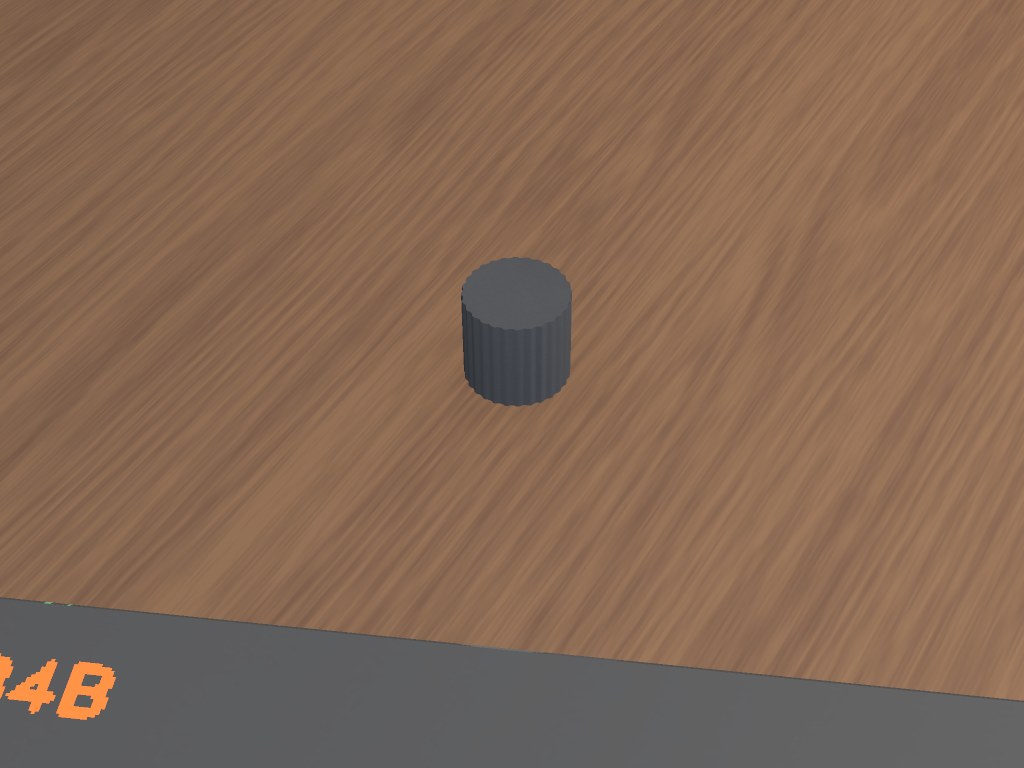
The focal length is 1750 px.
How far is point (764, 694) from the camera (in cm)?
16.9
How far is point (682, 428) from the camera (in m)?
0.420
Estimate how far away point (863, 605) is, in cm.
38.1
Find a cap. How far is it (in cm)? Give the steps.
Location: (516, 331)
Endpoints: (516, 257), (516, 406)
Size in the image = 406 - 257 = 149 px
Actual size ≈ 3.6 cm
Distance = focal length · actual size / size in the image = 1750 · 3.6 / 149 = 42.3 cm
